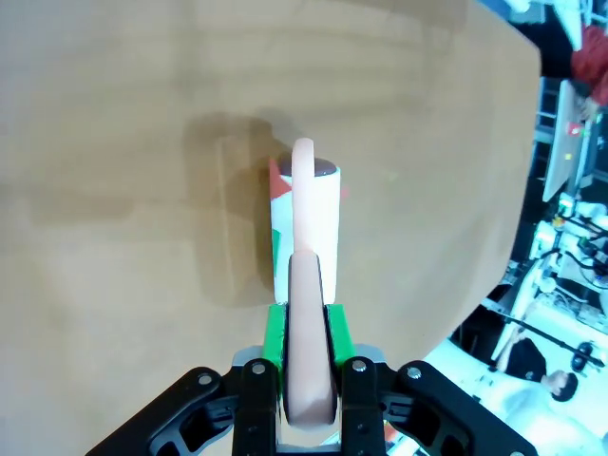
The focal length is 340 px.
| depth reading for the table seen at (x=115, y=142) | 156 millimeters |
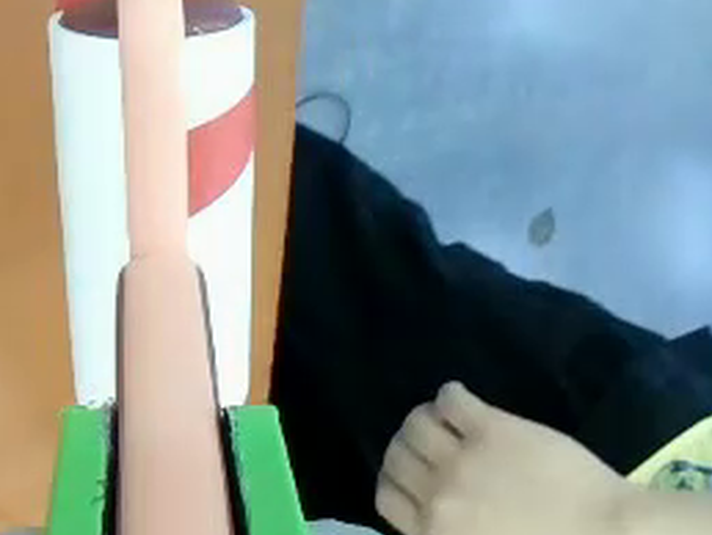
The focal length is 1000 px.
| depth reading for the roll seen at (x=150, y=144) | 156 millimeters |
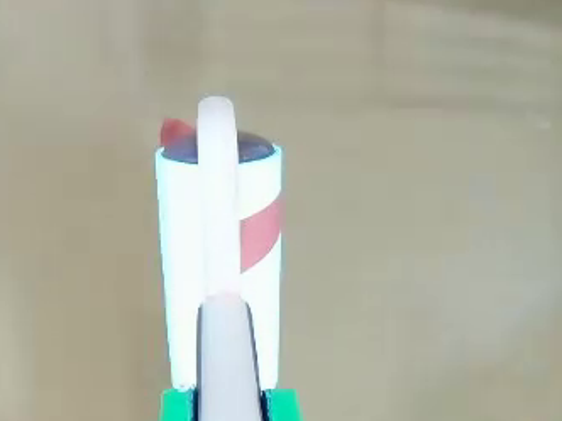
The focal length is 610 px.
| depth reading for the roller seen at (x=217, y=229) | 157 millimeters |
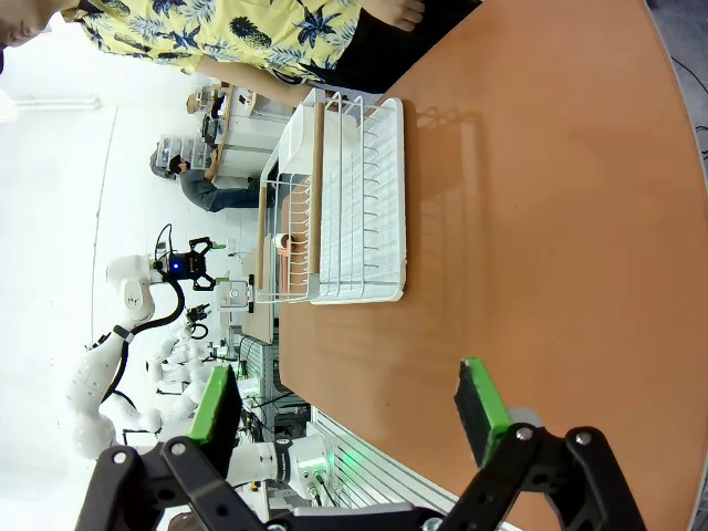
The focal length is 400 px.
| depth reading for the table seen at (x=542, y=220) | 357 millimeters |
